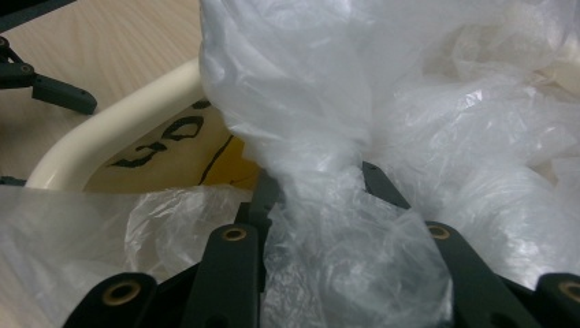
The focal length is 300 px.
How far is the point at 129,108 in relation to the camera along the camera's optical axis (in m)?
0.082

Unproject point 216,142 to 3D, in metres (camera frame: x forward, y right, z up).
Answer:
(0.118, -0.029, 0.009)

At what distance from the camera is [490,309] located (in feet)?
0.169

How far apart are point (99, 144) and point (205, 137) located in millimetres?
36

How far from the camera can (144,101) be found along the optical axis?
8.3 cm

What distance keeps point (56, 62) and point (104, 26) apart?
0.055m

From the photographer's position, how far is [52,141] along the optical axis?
24.1cm

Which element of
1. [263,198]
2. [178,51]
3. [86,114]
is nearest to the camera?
[263,198]

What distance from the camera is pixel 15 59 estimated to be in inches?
8.45

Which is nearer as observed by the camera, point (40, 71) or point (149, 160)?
point (149, 160)

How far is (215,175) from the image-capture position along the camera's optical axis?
0.125 m

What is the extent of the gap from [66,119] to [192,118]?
21.7 centimetres

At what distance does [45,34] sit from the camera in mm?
282

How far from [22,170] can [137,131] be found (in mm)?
216

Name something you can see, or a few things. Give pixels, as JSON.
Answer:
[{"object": "plastic bag", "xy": [383, 123]}]

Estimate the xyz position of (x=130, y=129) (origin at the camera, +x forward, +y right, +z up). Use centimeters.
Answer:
(8.5, -4.5, 1.0)

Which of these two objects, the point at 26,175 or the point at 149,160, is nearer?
the point at 149,160

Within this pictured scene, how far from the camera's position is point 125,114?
82 mm
